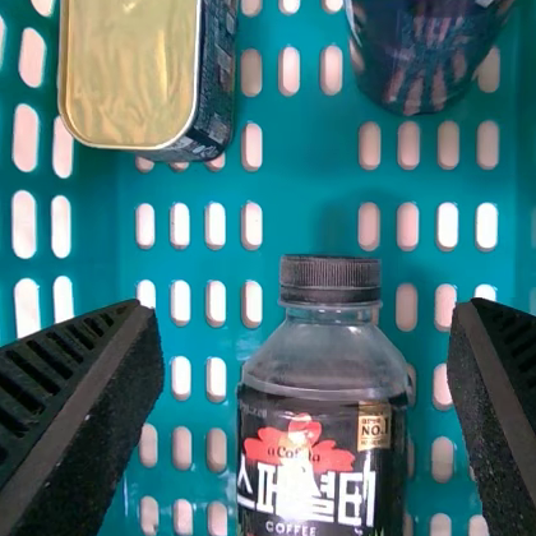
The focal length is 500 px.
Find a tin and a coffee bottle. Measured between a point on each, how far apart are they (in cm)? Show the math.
Tin: at (128, 61), depth ~ 19.2 cm
Coffee bottle: at (324, 475), depth ~ 16.9 cm
Gap across the image ~ 16.9 cm
Depth gap = 19.2 - 16.9 = 2.3 cm
Straight-line distance = sqrt(gap across the image**2 + depth gap**2) = sqrt(16.9**2 + 2.3**2) = 17.1 cm
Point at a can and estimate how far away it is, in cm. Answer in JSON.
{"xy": [423, 35], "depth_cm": 13.9}
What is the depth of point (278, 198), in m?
0.24
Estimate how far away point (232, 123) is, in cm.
23.7
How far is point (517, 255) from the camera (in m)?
0.23
